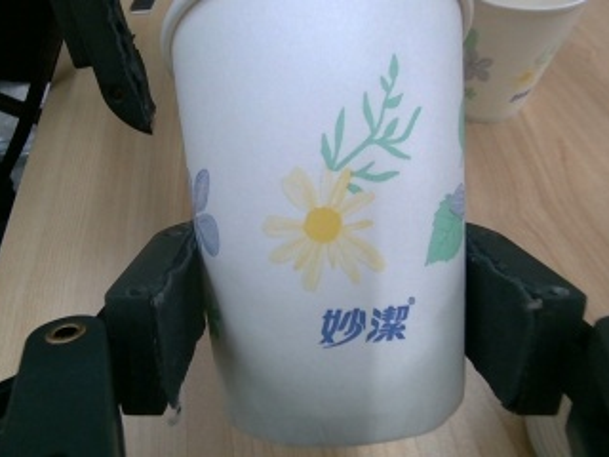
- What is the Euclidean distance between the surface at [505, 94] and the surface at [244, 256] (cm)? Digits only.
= 23.7
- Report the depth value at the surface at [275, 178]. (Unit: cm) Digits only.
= 6.9
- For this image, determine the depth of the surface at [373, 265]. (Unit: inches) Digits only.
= 2.8
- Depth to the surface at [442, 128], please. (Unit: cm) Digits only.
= 7.3
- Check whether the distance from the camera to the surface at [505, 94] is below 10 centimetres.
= no
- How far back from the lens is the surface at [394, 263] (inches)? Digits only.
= 2.8
